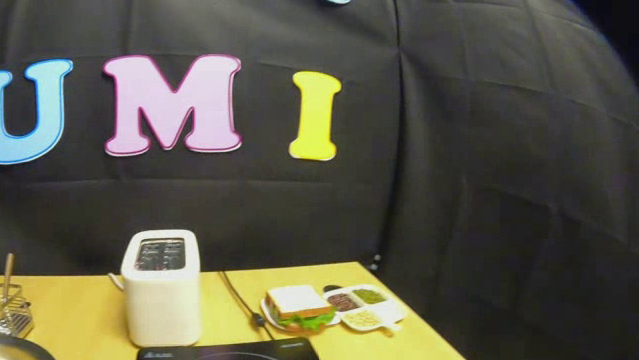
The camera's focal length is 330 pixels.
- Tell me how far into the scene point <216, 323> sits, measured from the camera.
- 0.528 meters.
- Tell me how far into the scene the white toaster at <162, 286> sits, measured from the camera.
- 0.403 meters.
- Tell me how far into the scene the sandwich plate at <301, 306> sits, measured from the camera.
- 0.559 meters.
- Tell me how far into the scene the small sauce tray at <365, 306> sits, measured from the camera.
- 0.639 meters.
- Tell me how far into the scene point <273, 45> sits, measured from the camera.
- 0.867 meters.
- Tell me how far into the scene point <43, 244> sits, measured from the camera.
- 0.618 meters.
